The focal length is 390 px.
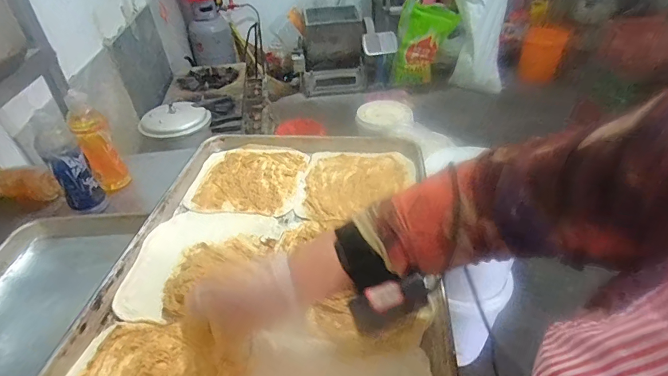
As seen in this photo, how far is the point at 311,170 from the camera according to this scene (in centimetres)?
68.0

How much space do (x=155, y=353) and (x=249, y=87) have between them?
223.3 cm

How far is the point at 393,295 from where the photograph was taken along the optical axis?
33.2cm

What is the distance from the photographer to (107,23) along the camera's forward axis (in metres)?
1.778

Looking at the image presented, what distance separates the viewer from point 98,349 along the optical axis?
42.7 cm

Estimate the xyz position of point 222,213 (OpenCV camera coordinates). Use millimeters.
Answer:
(-170, 39, 599)

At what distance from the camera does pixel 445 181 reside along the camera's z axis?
0.345 m

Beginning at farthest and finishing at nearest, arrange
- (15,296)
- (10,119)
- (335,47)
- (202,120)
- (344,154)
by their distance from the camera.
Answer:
1. (335,47)
2. (202,120)
3. (10,119)
4. (344,154)
5. (15,296)

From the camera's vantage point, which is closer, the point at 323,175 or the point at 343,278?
the point at 343,278

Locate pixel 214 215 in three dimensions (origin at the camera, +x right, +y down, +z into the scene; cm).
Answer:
(-18.1, 4.2, 59.8)

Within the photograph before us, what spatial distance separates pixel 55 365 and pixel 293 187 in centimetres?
37.3

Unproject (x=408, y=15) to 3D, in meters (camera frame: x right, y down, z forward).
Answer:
(0.483, -1.108, 2.525)

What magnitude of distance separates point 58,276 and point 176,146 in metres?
1.067

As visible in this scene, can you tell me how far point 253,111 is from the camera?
229.5 centimetres

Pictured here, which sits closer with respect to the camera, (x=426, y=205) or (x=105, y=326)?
(x=426, y=205)

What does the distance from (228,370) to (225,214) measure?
25.1 cm

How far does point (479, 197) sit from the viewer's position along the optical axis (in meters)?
0.319

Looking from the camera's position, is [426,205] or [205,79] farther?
[205,79]

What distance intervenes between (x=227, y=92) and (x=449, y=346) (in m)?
2.191

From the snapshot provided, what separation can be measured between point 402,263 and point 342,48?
2663 millimetres

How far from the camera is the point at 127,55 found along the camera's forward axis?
1.847 metres

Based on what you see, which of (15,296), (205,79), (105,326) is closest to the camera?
(105,326)

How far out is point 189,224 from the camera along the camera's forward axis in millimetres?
587
